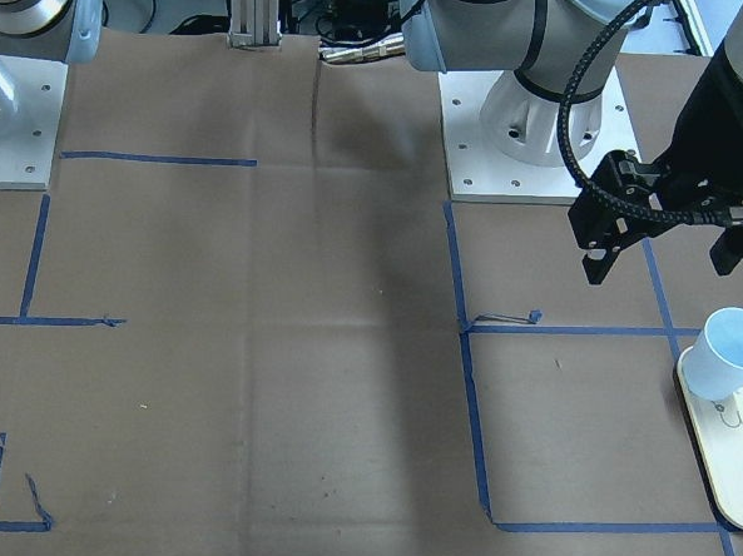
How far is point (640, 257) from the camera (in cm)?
104.9
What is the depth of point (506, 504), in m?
0.882
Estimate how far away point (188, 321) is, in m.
0.973
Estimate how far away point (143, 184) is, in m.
1.063
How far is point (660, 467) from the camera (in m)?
0.907
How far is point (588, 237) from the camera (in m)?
0.530
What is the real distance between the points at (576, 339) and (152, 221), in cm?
51.3
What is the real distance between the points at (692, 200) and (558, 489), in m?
0.439
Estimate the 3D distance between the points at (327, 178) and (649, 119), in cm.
44.9
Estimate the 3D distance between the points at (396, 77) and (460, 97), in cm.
8.9
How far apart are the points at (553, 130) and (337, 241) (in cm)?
29.6
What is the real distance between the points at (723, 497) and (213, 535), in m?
0.519
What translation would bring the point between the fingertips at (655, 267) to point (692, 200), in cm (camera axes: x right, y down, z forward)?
-1.3, -2.6, -8.6
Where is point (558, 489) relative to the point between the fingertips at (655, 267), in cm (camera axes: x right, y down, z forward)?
1.7, 18.2, 29.9
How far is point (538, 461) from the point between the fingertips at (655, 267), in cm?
35.2
